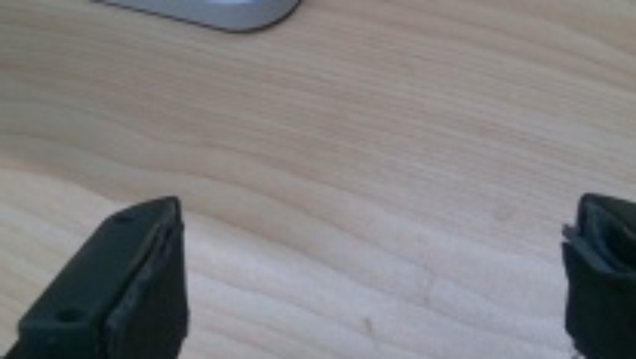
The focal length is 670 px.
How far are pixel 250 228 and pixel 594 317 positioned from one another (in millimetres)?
132

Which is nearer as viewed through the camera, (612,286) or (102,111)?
(612,286)

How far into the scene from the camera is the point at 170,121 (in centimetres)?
24.1

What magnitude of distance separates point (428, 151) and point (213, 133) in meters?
0.075

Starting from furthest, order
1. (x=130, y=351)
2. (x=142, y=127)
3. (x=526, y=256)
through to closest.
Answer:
(x=142, y=127), (x=526, y=256), (x=130, y=351)

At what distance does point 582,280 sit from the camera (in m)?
0.093

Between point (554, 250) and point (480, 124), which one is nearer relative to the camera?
point (554, 250)

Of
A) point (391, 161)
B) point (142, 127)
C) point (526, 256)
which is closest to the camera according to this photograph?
point (526, 256)

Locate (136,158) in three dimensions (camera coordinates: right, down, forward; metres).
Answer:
(-0.063, -0.007, 0.232)

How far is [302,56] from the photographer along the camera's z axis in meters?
0.251

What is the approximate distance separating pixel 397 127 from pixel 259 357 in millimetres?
89

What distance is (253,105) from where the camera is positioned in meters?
0.240

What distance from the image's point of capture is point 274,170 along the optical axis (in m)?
0.221

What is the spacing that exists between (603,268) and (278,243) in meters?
0.126

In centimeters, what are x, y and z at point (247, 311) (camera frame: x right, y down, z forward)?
(-2.0, 3.8, 19.2)

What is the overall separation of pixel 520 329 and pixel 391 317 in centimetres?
3.5

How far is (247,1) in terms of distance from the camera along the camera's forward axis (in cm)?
25.2

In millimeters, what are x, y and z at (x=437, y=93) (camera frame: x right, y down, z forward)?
(41, -30, 231)

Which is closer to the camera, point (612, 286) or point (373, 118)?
point (612, 286)

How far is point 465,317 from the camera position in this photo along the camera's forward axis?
18.1 centimetres

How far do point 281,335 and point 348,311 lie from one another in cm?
2.0

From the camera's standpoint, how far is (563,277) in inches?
7.25

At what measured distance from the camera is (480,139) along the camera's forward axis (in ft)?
0.710
